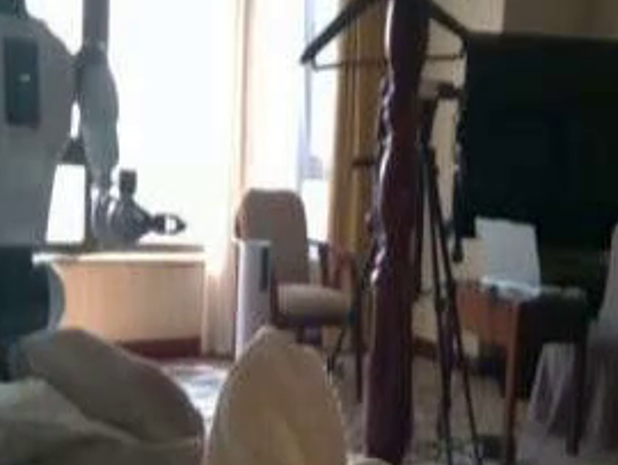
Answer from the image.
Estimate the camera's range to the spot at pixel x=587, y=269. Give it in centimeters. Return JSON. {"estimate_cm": 442.0}
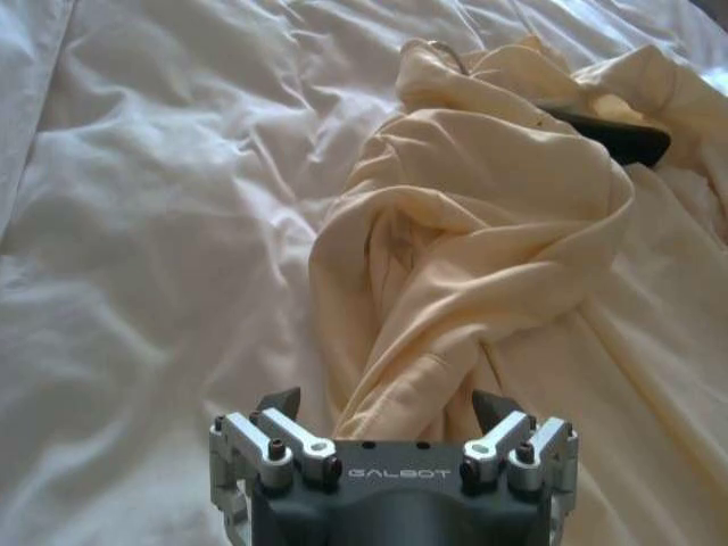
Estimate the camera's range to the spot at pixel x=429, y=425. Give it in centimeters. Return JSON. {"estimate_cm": 24.1}
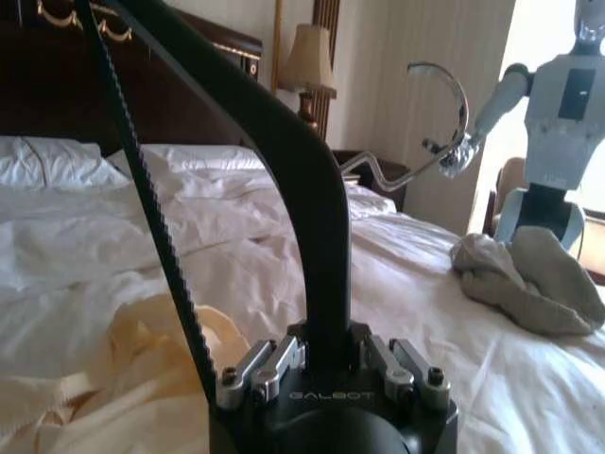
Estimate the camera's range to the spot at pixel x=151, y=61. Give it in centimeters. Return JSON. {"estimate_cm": 154.0}
